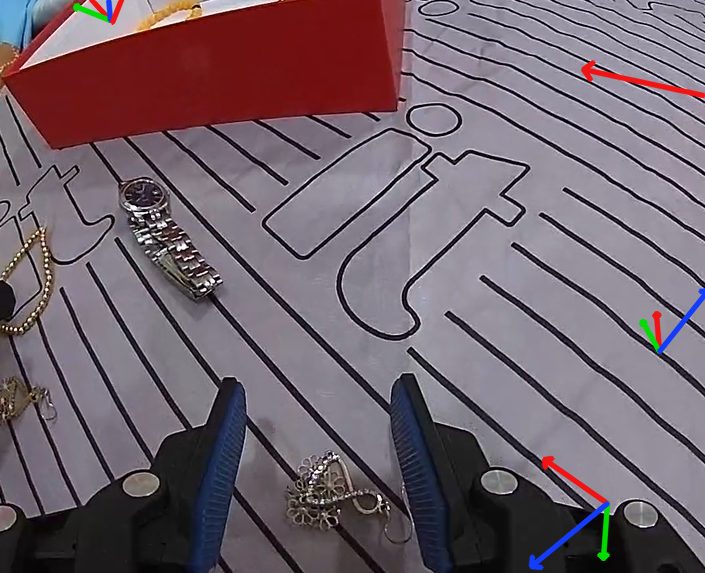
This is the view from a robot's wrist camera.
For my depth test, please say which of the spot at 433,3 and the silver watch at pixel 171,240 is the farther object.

Probably the spot at 433,3.

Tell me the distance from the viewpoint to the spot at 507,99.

Estimated at 215 millimeters.

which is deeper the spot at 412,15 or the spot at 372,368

That's the spot at 412,15.

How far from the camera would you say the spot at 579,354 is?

Roughly 149 millimeters from the viewpoint.

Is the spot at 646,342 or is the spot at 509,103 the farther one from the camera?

It's the spot at 509,103.

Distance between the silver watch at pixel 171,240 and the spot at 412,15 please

They're about 205 millimeters apart.

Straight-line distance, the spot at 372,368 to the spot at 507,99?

That's roughly 146 millimeters.

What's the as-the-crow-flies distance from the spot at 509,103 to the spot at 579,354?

It comes to 127 millimeters.

